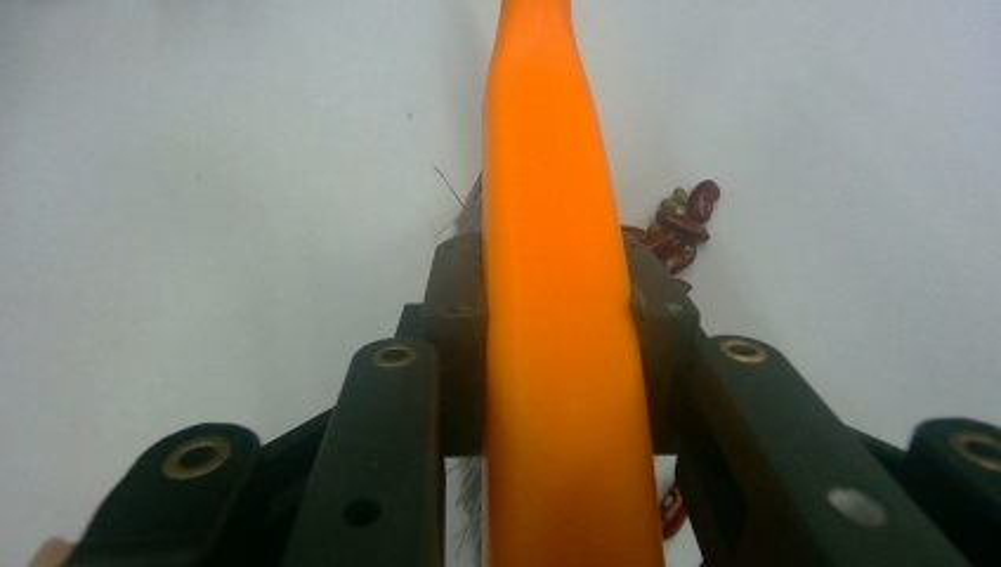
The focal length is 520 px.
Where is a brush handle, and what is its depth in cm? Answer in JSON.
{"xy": [572, 490], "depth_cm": 6.5}
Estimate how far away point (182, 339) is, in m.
0.157
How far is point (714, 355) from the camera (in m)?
0.071
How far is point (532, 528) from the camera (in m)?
0.063
